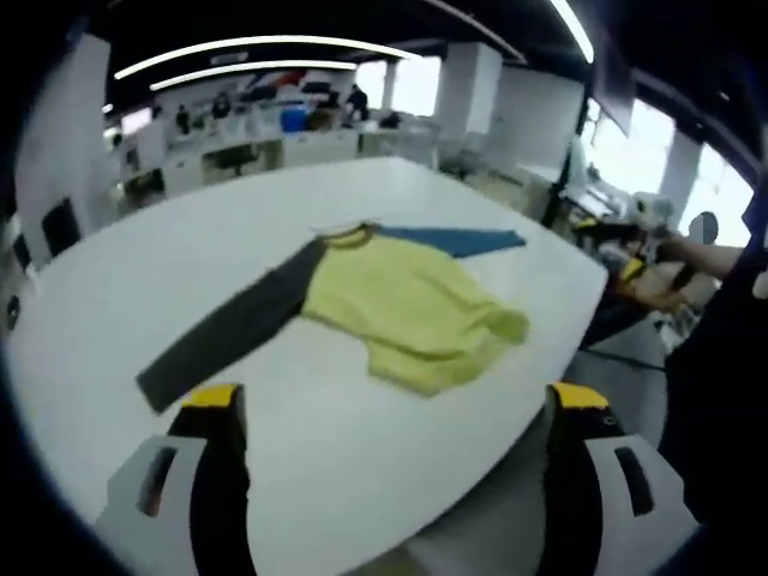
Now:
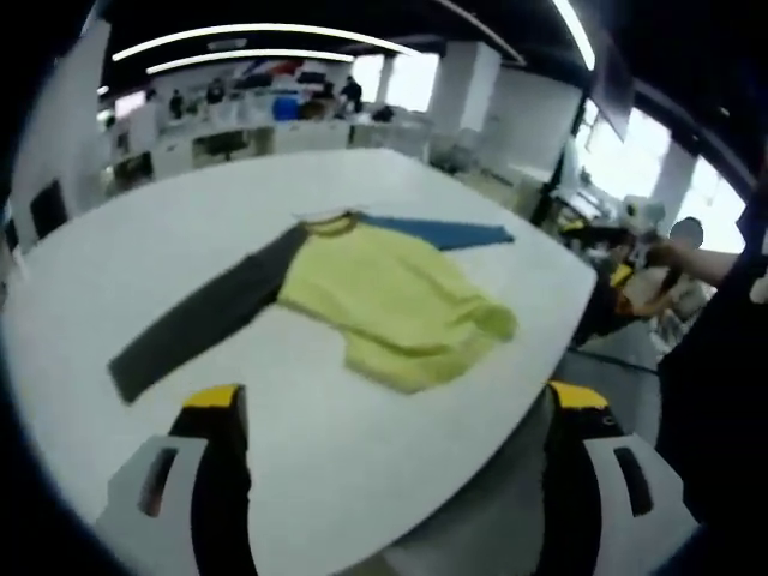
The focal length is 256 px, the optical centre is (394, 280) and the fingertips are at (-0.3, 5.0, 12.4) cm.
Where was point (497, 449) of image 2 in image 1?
[509, 448]
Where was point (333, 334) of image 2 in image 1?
[355, 343]
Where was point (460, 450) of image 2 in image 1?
[475, 449]
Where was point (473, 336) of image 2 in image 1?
[487, 341]
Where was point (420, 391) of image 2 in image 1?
[438, 394]
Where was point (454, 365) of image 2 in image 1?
[469, 369]
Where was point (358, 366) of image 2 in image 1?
[382, 373]
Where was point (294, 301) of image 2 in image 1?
[318, 314]
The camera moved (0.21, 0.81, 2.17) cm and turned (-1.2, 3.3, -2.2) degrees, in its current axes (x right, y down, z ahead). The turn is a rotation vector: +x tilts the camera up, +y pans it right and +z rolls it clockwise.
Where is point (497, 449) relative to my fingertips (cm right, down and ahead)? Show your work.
In image 1: (509, 448)
Lens distortion: too large to triangulate
Depth by eye ≈ 23.8 cm
Right of the camera ≈ 12.3 cm
Down from the camera ≈ 20.2 cm
From the fingertips = (right, down, depth) - fingertips = (12.3, 20.2, 23.8) - (-0.3, 5.0, 12.4) = (12.6, 15.2, 11.4) cm
Would closing now pinch that exact spot? no
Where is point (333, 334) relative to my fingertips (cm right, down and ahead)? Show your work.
In image 1: (355, 343)
Lens distortion: small
Corrected for the turn = (355, 343) rotated by (1.2, -3.3, 2.2) degrees = (338, 336)
Disparity in x = 338 - 333 = 5 px, too small to triangulate
Depth by eye ≈ 32.7 cm
Right of the camera ≈ -8.1 cm
Down from the camera ≈ 7.1 cm
From the fingertips = (right, down, depth) - fingertips = (-8.1, 7.1, 32.7) - (-0.3, 5.0, 12.4) = (-7.8, 2.1, 20.3) cm
Would closing now pinch that exact spot? no
